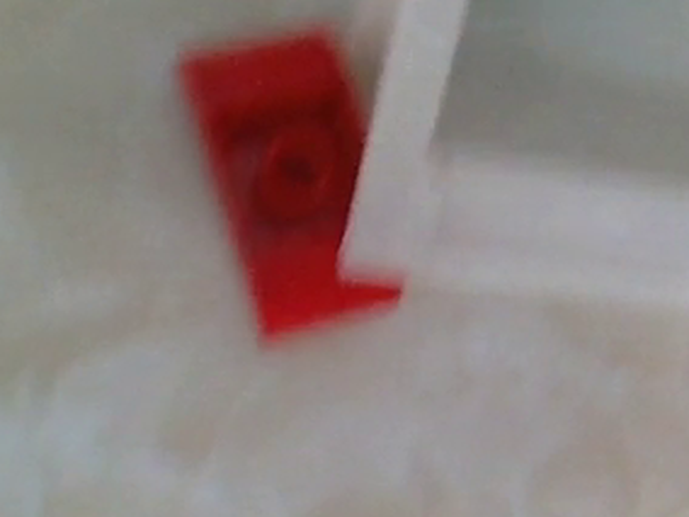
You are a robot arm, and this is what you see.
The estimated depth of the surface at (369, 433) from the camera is 214 mm.
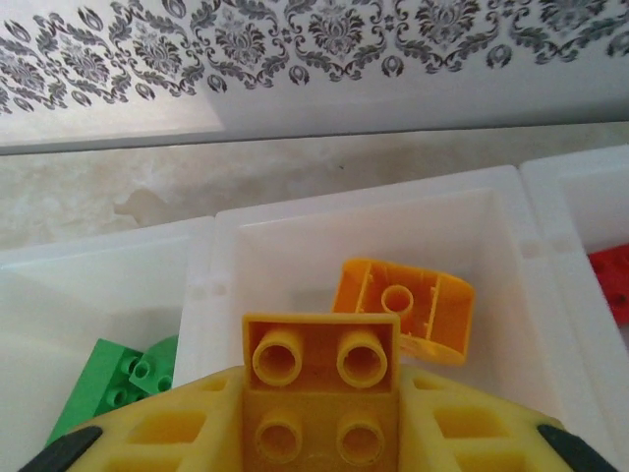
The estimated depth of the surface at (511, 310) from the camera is 135 mm.
